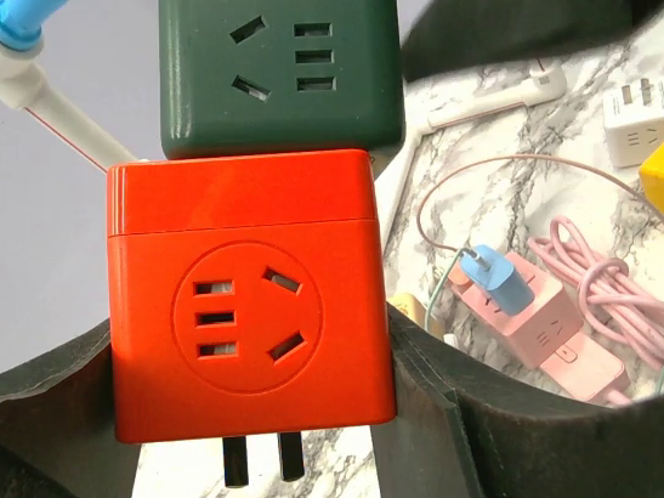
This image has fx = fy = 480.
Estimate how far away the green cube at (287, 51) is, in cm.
10.8
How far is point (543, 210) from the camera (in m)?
0.51
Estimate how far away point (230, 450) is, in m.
0.11
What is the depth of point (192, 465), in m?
0.61
